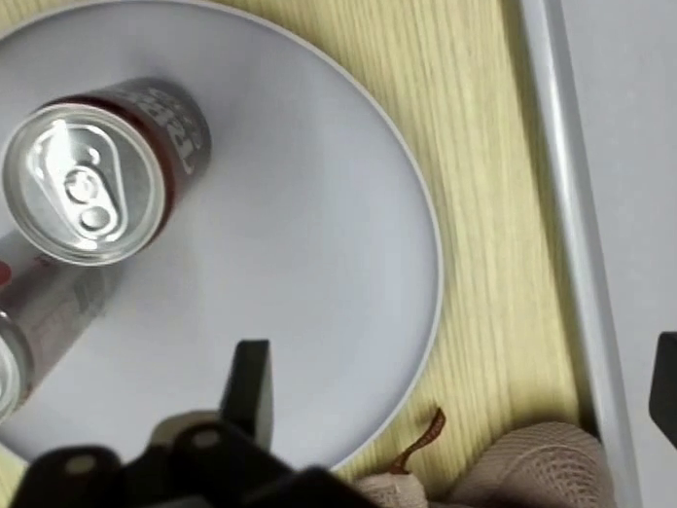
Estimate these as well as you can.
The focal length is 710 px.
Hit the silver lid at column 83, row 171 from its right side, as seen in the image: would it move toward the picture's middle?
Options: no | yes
no
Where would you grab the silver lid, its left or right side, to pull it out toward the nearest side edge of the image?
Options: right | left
left
